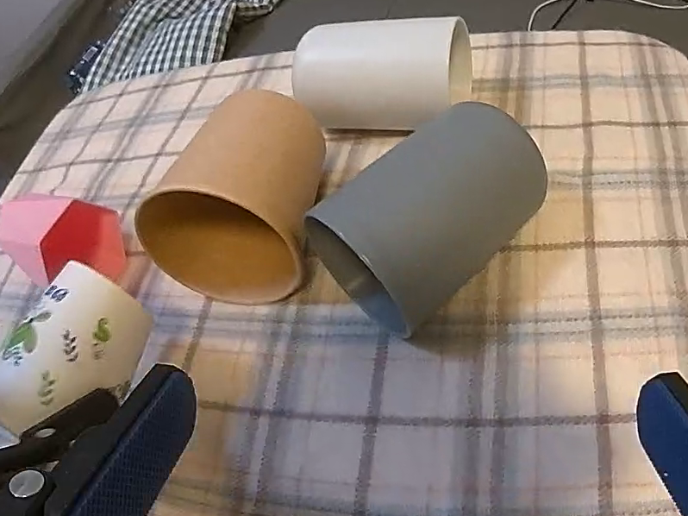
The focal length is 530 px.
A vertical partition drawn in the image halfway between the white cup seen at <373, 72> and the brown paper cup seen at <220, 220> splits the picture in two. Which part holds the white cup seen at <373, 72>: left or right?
right
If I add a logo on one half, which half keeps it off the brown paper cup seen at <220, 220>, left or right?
right
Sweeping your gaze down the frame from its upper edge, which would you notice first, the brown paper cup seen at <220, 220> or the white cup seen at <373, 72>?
the white cup
